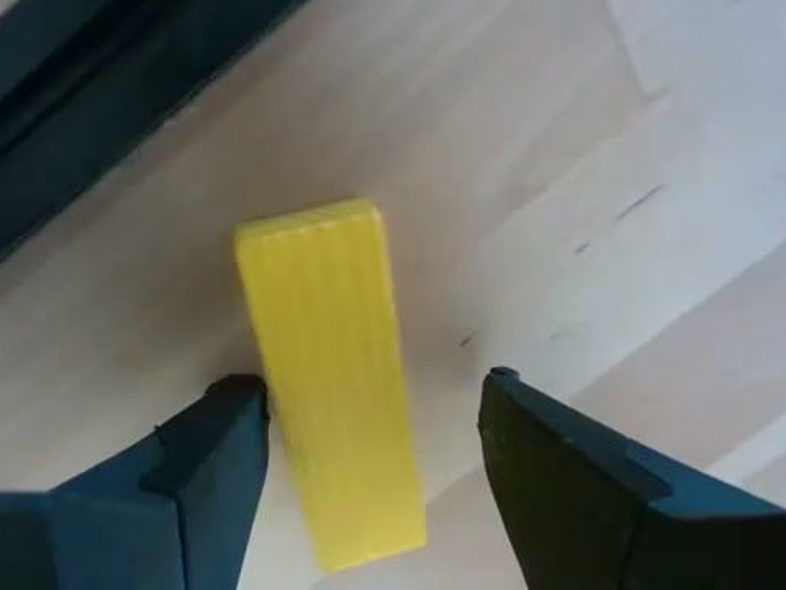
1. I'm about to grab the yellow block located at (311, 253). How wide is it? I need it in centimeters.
2.3 centimeters, roughly.
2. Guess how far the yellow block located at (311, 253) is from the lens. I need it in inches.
3.3 inches or so.
